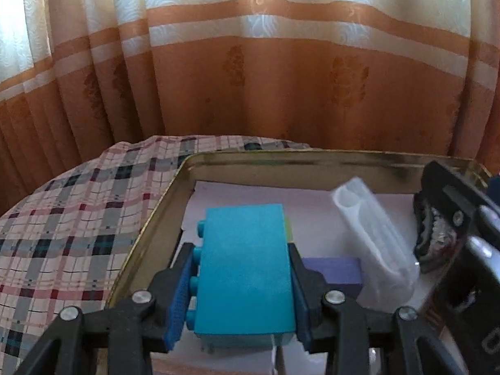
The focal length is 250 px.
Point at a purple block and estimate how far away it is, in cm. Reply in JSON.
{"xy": [340, 271], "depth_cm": 11.7}
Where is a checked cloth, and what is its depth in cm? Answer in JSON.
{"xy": [52, 235], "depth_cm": 20.9}
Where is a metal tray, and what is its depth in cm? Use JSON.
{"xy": [286, 157], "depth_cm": 20.2}
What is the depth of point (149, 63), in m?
0.379
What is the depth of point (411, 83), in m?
0.316
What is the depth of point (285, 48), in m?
0.317
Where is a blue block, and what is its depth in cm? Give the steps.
Pixel: (245, 275)
Edge pixels: (198, 279), (290, 274)
Size in the image = sqrt((290 - 198)**2 + (279 - 274)**2) = 92 px
Physical size ~ 3.7 cm
Distance = focal length * physical size / size in the image = 250 * 3.7 / 92 = 10.1 cm
